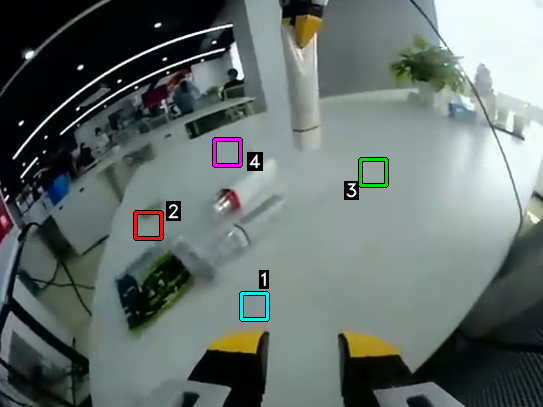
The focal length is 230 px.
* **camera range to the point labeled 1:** 21.4 cm
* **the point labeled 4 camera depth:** 67.5 cm
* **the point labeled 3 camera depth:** 37.3 cm
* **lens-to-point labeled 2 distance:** 43.5 cm
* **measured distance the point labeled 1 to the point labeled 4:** 54.3 cm
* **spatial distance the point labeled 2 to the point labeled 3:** 46.4 cm
